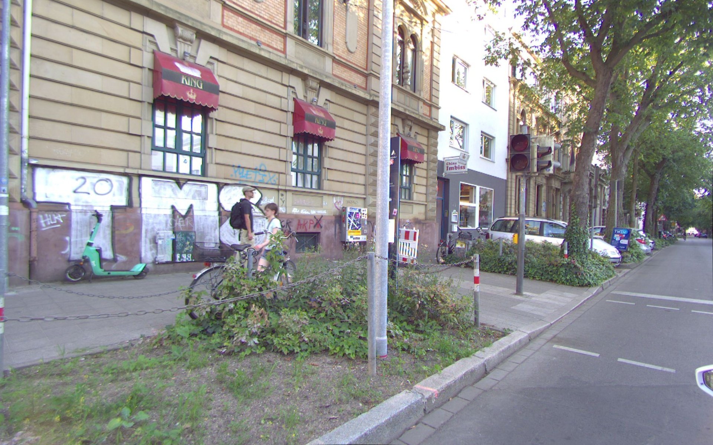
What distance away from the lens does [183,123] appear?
311 inches

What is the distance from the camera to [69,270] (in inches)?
240

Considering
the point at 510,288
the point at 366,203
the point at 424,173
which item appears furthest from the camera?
the point at 424,173

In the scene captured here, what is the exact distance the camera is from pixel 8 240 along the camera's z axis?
224 inches

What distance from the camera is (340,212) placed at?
10976 mm

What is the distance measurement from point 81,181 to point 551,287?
9.75 m

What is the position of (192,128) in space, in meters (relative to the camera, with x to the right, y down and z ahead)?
(-3.66, -2.04, 8.03)

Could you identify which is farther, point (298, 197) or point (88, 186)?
point (298, 197)

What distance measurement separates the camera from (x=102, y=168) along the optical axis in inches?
265

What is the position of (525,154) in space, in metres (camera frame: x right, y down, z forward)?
(3.38, -1.37, 7.42)

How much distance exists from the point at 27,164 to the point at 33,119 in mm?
707

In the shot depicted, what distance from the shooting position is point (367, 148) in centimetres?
1213

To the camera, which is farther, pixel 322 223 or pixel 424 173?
pixel 424 173

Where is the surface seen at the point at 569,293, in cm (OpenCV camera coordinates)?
(447, 140, 778)

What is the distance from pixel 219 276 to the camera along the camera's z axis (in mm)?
4356

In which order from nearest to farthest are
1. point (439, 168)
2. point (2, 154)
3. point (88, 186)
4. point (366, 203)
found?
point (2, 154), point (88, 186), point (366, 203), point (439, 168)

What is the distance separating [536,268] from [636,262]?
836cm

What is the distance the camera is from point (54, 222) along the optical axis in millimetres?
6182

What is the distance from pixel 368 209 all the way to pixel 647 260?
1301 centimetres

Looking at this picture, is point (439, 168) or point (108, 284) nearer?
point (108, 284)

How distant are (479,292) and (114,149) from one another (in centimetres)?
752

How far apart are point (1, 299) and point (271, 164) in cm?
579

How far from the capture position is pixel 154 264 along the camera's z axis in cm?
734
